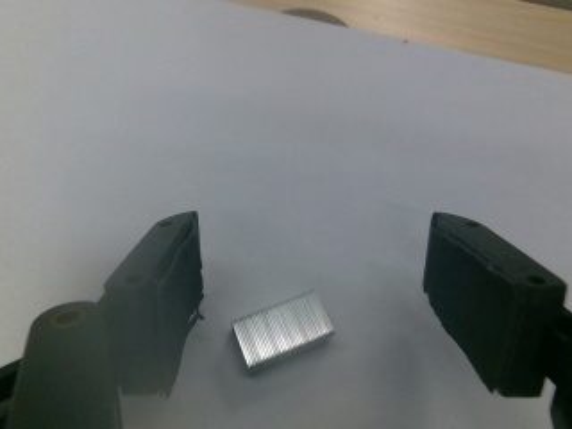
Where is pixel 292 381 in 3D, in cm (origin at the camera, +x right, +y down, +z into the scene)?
(0.2, 4.2, 9.8)

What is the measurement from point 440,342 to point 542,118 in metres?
0.11

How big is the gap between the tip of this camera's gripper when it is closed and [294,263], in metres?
0.009

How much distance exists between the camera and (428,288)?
0.10 m

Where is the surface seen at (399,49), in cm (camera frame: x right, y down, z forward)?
(5.1, -7.4, 17.5)

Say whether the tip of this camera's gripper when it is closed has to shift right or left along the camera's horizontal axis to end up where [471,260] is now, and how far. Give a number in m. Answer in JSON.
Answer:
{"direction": "right", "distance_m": 0.029}

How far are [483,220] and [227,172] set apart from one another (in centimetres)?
8.6

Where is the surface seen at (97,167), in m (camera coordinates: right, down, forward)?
(-0.061, -0.015, 0.125)

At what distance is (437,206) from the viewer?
131 mm

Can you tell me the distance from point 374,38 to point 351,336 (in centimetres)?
13.6

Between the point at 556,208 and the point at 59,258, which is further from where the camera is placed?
the point at 556,208

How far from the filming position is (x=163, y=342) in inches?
2.64

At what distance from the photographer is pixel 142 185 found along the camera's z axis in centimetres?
12.3

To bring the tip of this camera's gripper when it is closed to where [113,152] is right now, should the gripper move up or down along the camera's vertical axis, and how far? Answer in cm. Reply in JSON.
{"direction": "up", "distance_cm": 2.7}

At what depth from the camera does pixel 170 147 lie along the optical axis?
132 millimetres

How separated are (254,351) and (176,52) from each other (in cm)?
12.3

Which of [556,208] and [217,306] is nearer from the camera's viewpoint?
[217,306]

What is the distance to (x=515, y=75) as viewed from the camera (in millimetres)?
173

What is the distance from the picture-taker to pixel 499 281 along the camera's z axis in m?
0.07

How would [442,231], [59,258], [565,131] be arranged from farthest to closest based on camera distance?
[565,131] → [59,258] → [442,231]

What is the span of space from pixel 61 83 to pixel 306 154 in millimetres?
95

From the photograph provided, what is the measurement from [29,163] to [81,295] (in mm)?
51

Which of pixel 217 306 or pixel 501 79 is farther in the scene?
pixel 501 79

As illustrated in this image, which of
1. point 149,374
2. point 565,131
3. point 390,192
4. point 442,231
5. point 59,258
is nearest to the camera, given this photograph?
point 149,374

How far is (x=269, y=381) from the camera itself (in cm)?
9.7

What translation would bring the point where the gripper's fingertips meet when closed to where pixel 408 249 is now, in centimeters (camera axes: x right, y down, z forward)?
(3.1, 0.4, 0.9)

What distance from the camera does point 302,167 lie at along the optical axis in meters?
0.13
